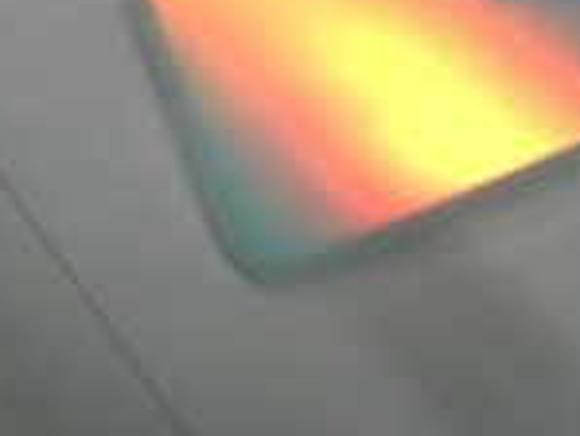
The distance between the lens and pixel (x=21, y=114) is 0.170 m.
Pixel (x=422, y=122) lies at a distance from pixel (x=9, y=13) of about 0.089 m.
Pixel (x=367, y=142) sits 0.165 m from the camera.
